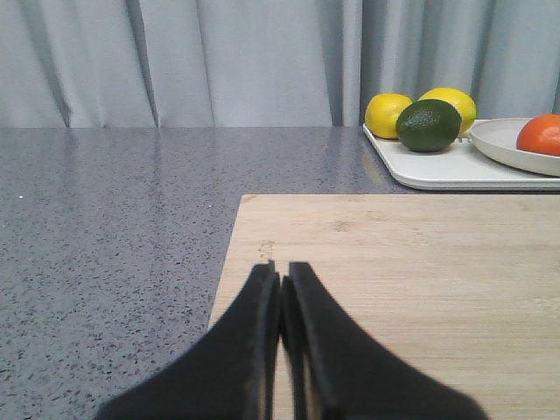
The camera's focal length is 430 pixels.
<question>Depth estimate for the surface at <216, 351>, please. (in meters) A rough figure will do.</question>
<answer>0.07 m</answer>
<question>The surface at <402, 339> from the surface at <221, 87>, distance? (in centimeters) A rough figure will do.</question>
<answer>54 cm</answer>
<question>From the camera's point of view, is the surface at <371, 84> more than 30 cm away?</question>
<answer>yes</answer>
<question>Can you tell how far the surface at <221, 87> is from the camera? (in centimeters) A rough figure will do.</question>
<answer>67 cm</answer>
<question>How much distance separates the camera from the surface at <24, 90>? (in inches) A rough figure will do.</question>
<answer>26 in</answer>
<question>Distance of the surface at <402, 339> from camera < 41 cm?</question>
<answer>yes</answer>
